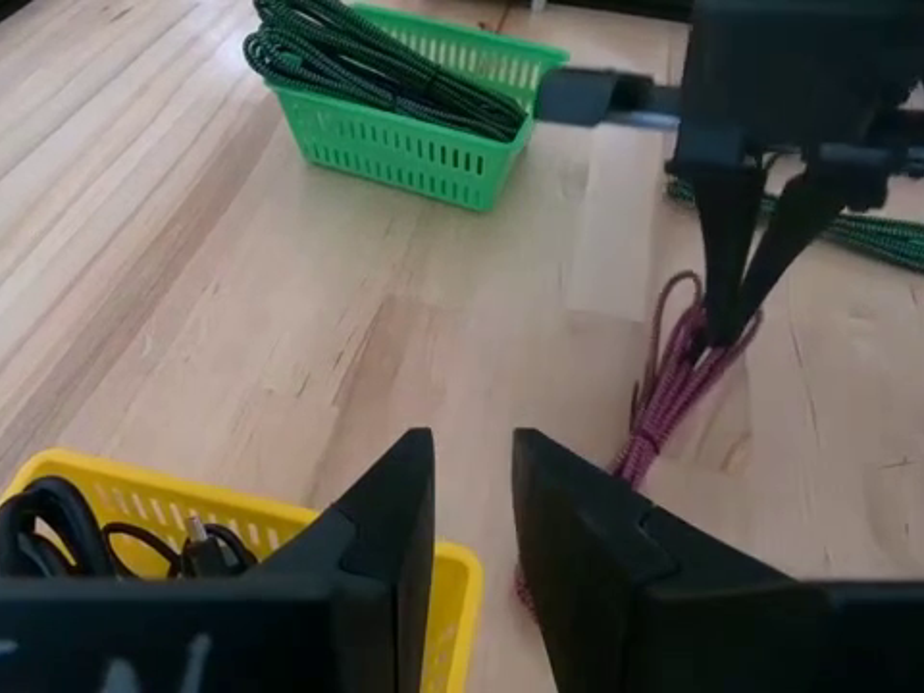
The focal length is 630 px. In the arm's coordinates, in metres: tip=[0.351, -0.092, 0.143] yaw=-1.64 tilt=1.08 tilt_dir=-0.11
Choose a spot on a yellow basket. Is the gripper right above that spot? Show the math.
Yellow basket: pixel (135, 497)
Going straight down, the gripper lands at: (422, 681)
Offset right in the picture ≈ -0.098 m
Offset up in the picture ≈ 0.042 m
Picture right, in the arm's axes = (cos(yaw), sin(yaw)) = (cos(-1.64), sin(-1.64)) = (-0.069, -0.998)
Picture up, in the arm's axes = (-sin(yaw), cos(yaw)) = (0.998, -0.069)
Move = offset right × picture right + offset up × picture up = -0.098 × (-0.069, -0.998) + 0.042 × (0.998, -0.069) = (0.049, 0.095) m
New position = tip + move = (0.351, -0.092) + (0.049, 0.095) = (0.400, 0.003) m
Distance to move = √(0.049² + 0.095²) = 0.107 m
Lined up (within 0.02 m)? 0.107 ≥ 0.02, so no
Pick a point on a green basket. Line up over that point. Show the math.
Green basket: pixel (412, 154)
Going straight down, the gripper lands at: (422, 681)
Offset right in the picture ≈ -0.008 m
Offset up in the picture ≈ 0.258 m
Picture right, in the arm's axes = (cos(yaw), sin(yaw)) = (cos(-1.64), sin(-1.64)) = (-0.069, -0.998)
Picture up, in the arm's axes = (-sin(yaw), cos(yaw)) = (0.998, -0.069)
Move = offset right × picture right + offset up × picture up = -0.008 × (-0.069, -0.998) + 0.258 × (0.998, -0.069) = (0.258, -0.010) m
New position = tip + move = (0.351, -0.092) + (0.258, -0.010) = (0.609, -0.102) m
Distance to move = √(0.258² + (-0.010)²) = 0.258 m
Lined up before moving (within 0.02 m)? 0.258 ≥ 0.02, so no
